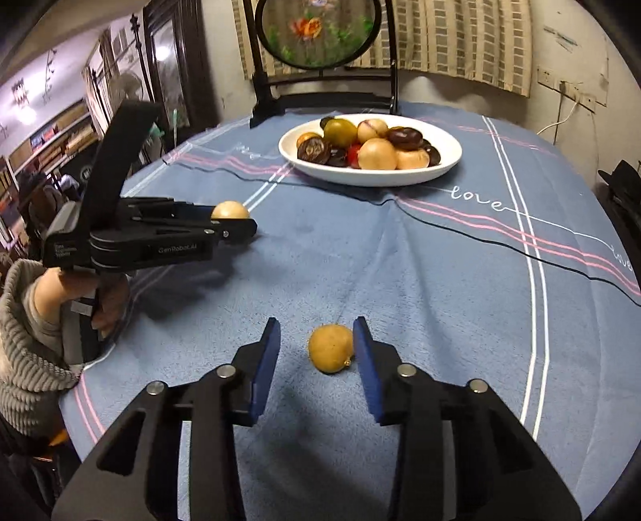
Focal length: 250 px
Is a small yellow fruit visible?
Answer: yes
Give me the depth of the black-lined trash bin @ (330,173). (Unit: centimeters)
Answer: not in frame
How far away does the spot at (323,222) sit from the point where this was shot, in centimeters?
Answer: 23
